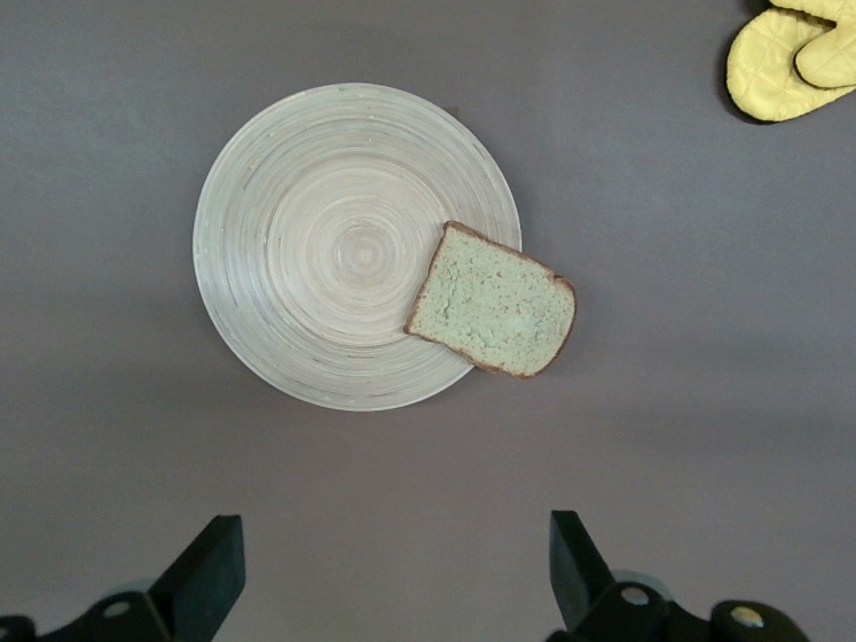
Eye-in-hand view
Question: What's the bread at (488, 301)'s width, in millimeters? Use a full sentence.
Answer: Side to side, the width of the bread at (488, 301) is about 140 mm.

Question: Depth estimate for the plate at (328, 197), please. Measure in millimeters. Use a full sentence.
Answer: The plate at (328, 197) sits 500 mm from the camera.

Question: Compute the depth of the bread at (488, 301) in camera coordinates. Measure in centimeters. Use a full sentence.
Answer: The z-distance from the camera to the bread at (488, 301) is 47.8 cm.

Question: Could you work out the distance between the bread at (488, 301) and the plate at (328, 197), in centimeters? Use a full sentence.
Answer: The 3D distance between the bread at (488, 301) and the plate at (328, 197) comes to 18.4 cm.

